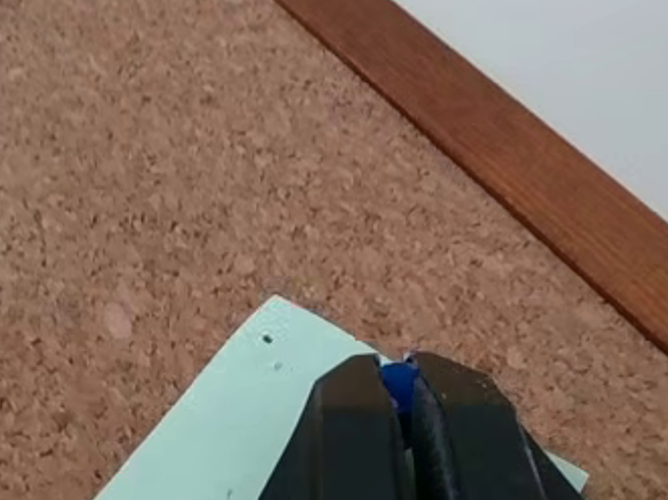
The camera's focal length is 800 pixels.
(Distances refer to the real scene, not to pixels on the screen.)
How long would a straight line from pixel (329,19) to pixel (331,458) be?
Best guess: 106mm.
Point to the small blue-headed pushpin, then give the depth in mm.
(394,382), 92mm
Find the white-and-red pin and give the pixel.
I can't find the white-and-red pin in this picture.
